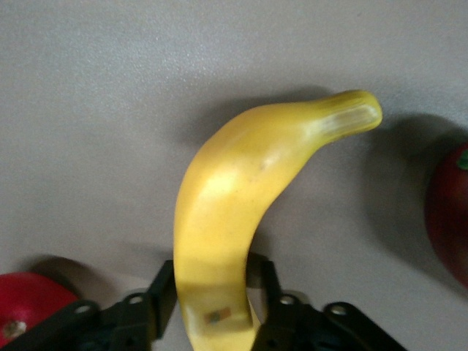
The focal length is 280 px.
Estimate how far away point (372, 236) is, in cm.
14.8
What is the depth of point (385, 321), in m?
0.162
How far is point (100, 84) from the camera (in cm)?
13.5
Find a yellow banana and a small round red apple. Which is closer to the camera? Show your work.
Yellow banana: at (241, 170), depth ≈ 10.8 cm
Small round red apple: at (31, 297), depth ≈ 13.2 cm
Comparison: 10.8 < 13.2
Closer to the camera: yellow banana
